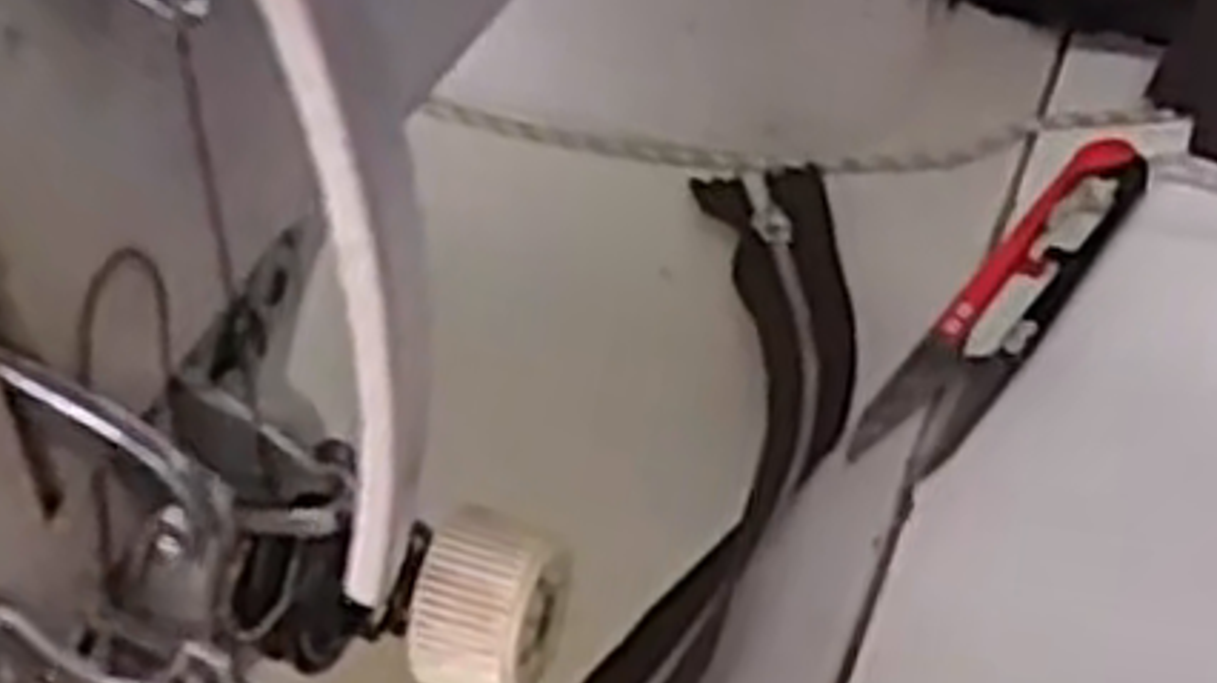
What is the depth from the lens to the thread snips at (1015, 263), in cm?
42.5
